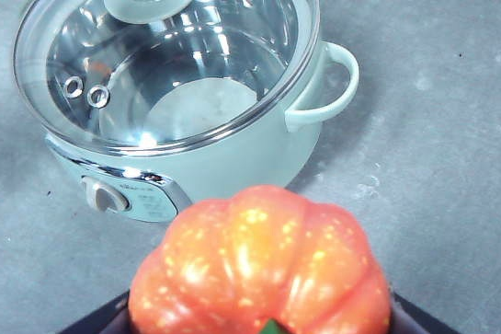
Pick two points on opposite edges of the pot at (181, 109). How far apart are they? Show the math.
Real size ≈ 23.0 cm
Edges: (32, 110), (341, 110)
Size in pixels = 341 − 32 = 309 px
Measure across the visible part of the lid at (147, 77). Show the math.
Real size ≈ 22.4 cm
Edges: (16, 77), (297, 77)
Size in pixels = 297 − 16 = 281 px
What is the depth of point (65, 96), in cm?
35.7
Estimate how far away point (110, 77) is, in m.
0.428
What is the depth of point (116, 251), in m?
0.400
